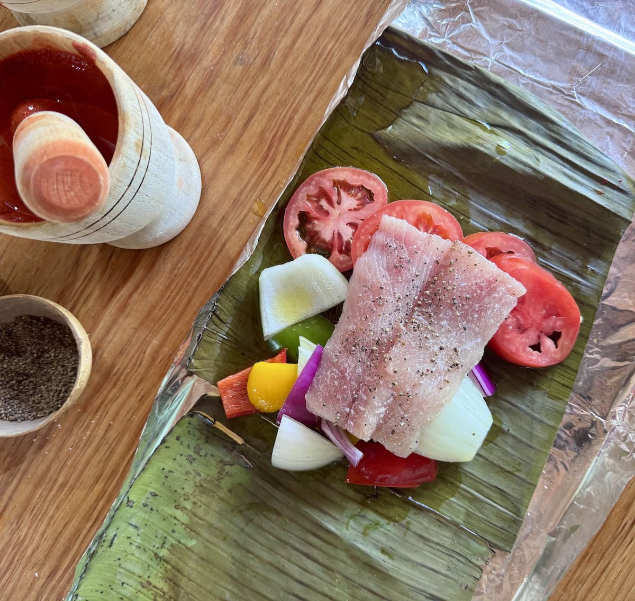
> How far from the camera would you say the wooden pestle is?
About 0.316 metres.
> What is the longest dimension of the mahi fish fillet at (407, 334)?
About 0.132 metres.
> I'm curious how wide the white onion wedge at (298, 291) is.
About 0.039 metres.
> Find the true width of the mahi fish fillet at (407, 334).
About 0.085 metres.
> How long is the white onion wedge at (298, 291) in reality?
About 0.057 metres.
